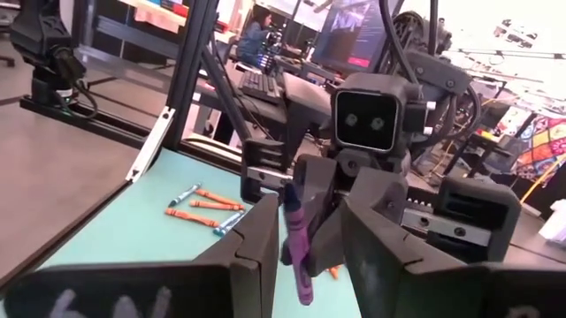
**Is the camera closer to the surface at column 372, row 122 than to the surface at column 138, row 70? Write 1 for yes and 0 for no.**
1

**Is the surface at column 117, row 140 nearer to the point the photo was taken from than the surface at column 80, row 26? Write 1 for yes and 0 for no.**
1

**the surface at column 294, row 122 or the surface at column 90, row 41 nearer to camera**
the surface at column 294, row 122

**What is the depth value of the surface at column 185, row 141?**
621 mm

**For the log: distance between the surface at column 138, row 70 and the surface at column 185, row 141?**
2843 mm

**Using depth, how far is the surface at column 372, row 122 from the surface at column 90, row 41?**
3428 mm

